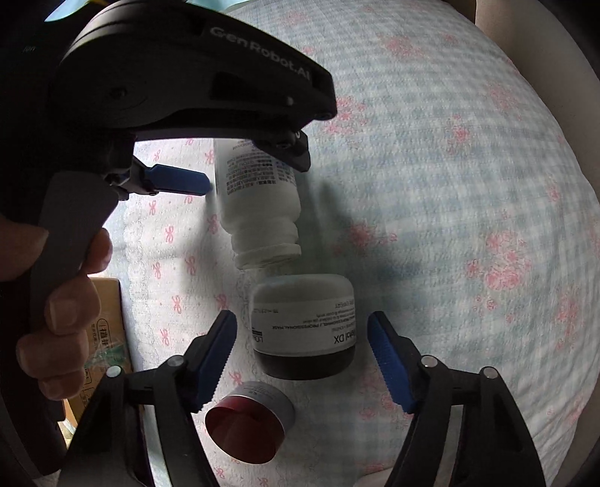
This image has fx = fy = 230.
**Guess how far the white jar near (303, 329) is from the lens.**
0.091 meters

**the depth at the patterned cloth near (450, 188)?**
0.118 meters

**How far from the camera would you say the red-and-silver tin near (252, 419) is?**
0.105 meters

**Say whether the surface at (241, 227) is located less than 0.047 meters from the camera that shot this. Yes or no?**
No

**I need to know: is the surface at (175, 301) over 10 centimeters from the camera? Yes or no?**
Yes

